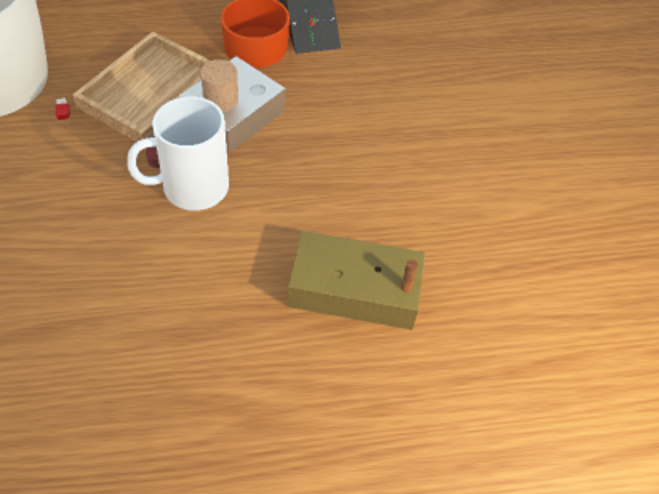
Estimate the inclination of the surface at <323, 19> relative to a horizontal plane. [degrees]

34

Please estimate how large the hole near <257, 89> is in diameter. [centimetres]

2.2

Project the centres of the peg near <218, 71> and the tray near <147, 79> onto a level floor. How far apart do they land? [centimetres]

11.6

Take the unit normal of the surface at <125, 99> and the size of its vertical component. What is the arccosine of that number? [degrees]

0

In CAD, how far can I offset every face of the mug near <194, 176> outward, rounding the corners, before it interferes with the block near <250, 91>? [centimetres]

2.5

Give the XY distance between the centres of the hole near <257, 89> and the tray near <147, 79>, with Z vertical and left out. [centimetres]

15.3

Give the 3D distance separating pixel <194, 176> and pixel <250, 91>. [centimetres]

17.9

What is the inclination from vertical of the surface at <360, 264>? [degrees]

90

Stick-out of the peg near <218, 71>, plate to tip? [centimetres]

4.8

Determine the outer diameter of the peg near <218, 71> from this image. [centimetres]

4.5

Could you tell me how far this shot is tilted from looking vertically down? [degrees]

35

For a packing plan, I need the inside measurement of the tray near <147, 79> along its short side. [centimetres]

10.6

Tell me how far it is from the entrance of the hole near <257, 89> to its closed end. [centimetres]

0.4

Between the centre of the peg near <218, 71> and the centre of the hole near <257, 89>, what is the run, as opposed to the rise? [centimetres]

5.0

